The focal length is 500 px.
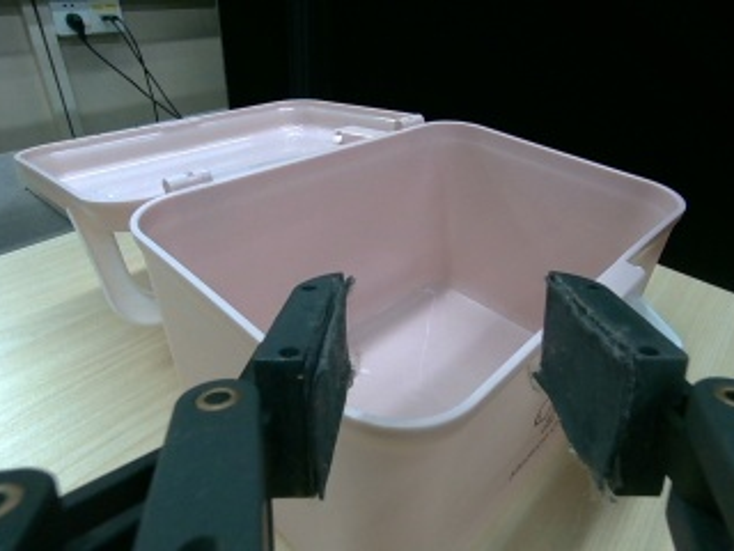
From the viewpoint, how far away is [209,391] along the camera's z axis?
0.072 metres

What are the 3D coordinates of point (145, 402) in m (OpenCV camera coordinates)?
(-0.122, 0.070, 0.285)

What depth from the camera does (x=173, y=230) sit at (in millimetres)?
215

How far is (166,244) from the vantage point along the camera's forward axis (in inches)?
8.49

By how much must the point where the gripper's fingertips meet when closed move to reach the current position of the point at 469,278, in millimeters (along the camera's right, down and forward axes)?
(60, -5, 267)

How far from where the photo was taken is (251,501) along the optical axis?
5.3cm

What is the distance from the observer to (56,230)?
5.298 feet

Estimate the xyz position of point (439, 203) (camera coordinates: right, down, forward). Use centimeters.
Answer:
(5.2, -5.2, 35.4)

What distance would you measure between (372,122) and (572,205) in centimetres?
15.9

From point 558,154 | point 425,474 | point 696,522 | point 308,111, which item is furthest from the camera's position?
point 308,111

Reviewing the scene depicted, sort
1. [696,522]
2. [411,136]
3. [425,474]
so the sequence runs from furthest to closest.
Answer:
[411,136] > [425,474] > [696,522]

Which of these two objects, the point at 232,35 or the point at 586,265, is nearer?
the point at 586,265

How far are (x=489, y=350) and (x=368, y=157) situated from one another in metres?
0.150

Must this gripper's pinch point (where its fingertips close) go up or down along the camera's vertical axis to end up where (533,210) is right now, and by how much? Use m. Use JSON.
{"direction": "up", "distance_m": 0.049}

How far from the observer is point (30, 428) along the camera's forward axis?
27.0 cm

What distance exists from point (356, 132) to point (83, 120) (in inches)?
53.36

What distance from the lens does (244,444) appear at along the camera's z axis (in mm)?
61

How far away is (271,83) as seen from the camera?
1401 mm

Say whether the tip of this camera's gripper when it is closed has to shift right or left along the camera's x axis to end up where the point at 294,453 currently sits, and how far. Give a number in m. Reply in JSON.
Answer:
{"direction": "left", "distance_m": 0.029}

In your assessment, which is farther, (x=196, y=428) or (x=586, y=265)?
(x=586, y=265)

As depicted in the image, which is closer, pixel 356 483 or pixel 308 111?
pixel 356 483

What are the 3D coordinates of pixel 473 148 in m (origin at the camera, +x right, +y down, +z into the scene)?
(0.070, -0.084, 0.322)

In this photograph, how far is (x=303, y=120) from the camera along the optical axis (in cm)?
42.1

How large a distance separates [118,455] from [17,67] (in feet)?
4.663

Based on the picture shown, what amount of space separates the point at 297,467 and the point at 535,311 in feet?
0.954

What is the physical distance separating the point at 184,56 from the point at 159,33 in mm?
87

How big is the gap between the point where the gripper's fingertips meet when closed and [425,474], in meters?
0.050
